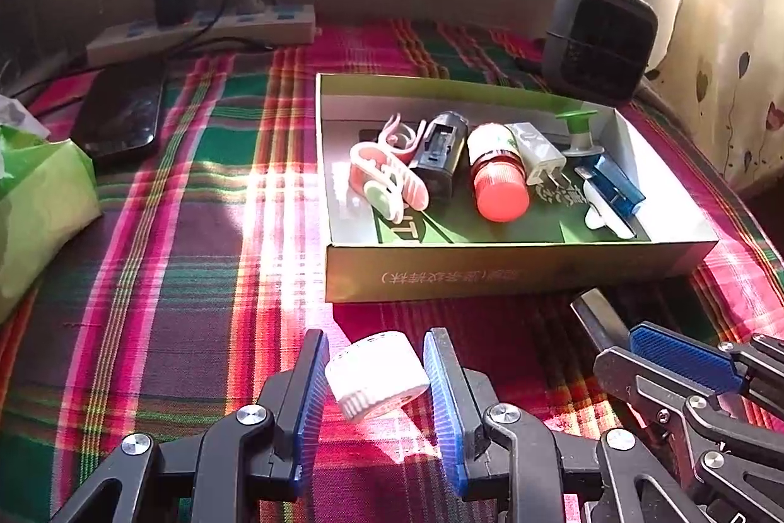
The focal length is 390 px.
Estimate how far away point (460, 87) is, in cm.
24.4
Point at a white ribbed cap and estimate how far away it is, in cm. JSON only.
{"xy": [375, 374], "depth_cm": 10.2}
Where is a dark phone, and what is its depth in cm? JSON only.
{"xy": [123, 117], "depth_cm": 22.5}
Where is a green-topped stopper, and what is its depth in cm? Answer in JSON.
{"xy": [580, 130], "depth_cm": 23.8}
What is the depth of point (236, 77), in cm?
28.5
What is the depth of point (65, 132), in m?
0.225
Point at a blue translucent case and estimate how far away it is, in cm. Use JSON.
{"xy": [618, 183], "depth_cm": 22.2}
